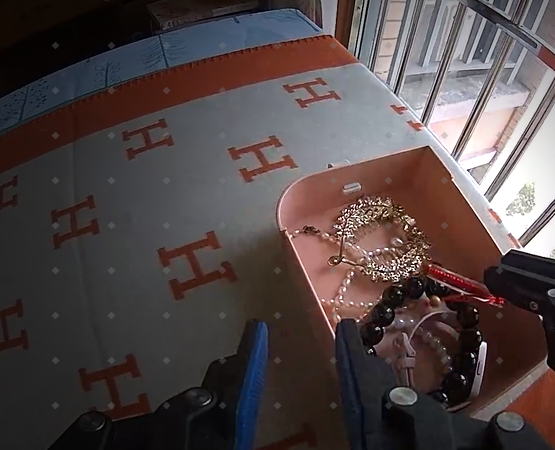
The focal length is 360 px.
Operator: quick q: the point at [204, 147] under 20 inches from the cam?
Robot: Yes.
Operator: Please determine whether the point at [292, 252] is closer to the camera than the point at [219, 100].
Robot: Yes.
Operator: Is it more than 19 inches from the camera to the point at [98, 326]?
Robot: No.
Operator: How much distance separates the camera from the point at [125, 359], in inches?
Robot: 8.3 inches.
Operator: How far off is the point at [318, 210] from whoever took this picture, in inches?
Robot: 10.3 inches.
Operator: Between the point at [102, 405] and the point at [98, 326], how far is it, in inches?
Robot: 2.2 inches.
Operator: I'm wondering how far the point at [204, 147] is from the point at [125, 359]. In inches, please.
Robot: 7.6 inches.
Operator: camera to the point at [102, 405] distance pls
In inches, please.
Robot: 7.6 inches.
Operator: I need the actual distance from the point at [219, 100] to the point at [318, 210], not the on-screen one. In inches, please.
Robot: 6.9 inches.
